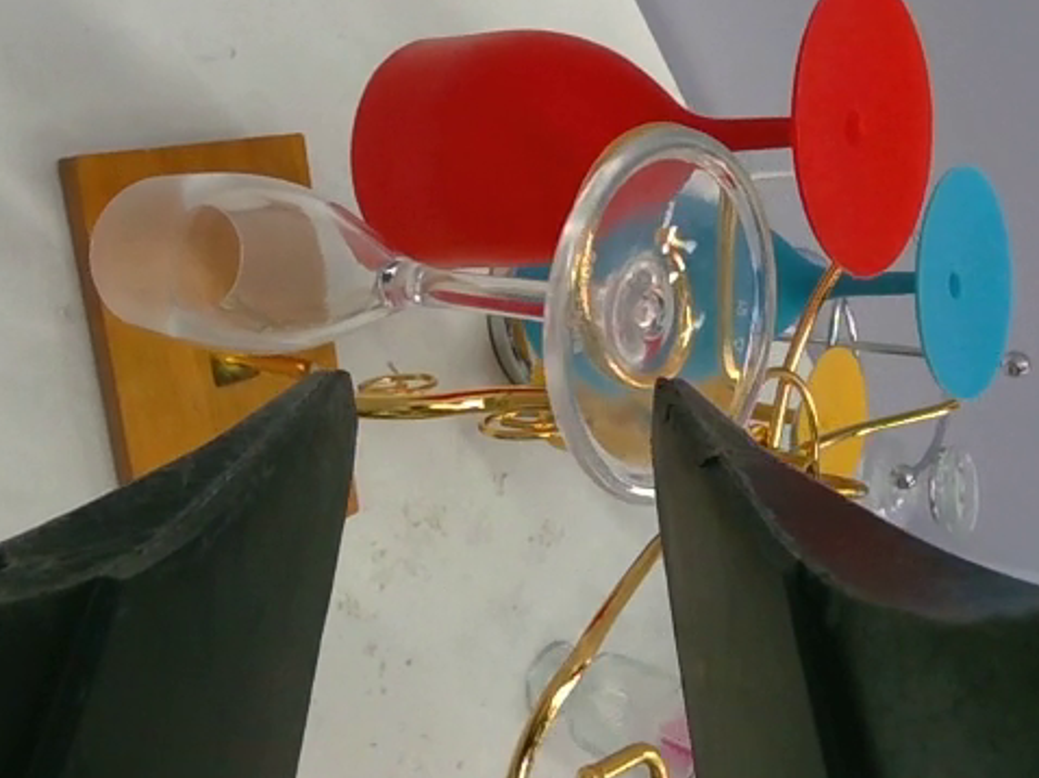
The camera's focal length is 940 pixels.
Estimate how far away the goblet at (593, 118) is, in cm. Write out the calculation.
True span: about 18.0 cm
Endpoints: (358, 112), (932, 127)
Apparent span = sqrt((932 - 358)^2 + (127 - 112)^2) = 574 px
Depth = focal length * true span / apparent span = 940 * 18.0 / 574 = 29.5 cm
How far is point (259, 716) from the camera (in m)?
0.100
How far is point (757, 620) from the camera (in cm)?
7.9
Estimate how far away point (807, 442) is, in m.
0.284
